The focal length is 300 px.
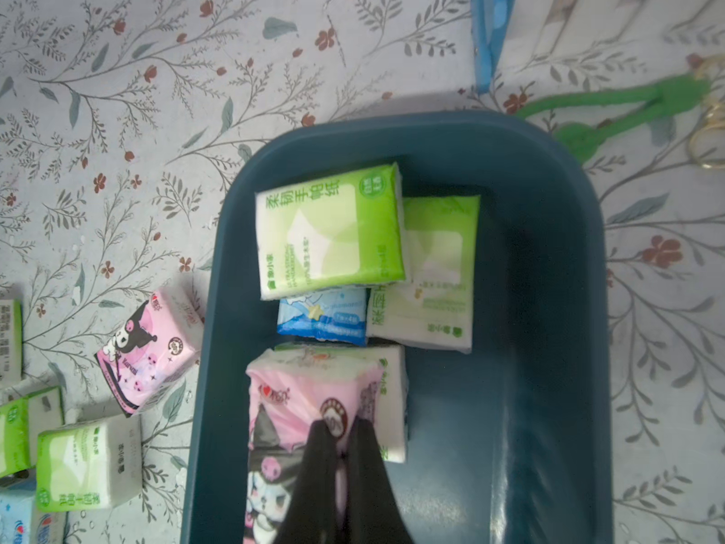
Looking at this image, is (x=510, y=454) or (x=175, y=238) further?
(x=175, y=238)

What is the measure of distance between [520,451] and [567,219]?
0.112 metres

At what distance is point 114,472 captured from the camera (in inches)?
7.77

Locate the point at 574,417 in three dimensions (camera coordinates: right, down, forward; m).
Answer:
(0.081, 0.052, 0.125)

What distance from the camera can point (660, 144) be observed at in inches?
6.74

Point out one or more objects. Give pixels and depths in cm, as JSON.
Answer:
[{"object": "green pack", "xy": [395, 400], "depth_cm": 15.4}]

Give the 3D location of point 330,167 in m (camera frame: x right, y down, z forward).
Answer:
(-0.018, -0.052, 0.159)

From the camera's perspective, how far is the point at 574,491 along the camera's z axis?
0.404 ft

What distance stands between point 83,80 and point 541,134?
1.345 ft

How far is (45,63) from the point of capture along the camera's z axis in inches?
11.88

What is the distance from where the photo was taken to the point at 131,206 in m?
0.251

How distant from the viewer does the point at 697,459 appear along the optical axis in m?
0.155

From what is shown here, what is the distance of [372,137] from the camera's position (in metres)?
0.139

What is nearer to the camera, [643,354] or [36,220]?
[643,354]

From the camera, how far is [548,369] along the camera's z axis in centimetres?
14.5

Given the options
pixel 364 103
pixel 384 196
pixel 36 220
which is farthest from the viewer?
pixel 36 220

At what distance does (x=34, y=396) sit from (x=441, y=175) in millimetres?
345

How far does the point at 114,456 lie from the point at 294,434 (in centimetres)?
19.0
